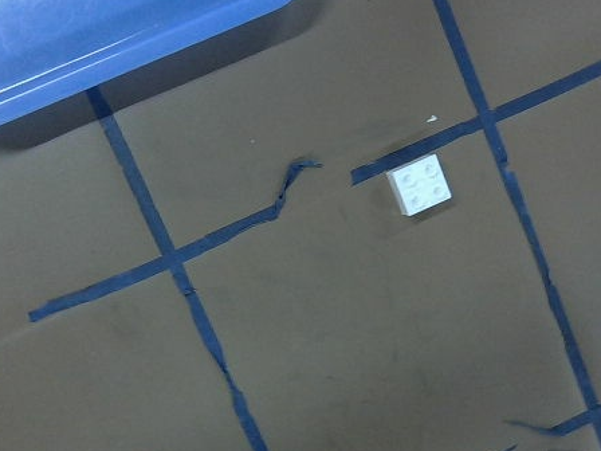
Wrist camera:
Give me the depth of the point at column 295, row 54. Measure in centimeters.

42.1

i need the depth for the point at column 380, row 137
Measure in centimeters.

43.1

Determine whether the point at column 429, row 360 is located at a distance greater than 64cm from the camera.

no

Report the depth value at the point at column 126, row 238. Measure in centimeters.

41.9

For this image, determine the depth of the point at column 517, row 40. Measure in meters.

0.435

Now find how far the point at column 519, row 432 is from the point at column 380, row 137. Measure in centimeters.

24.1

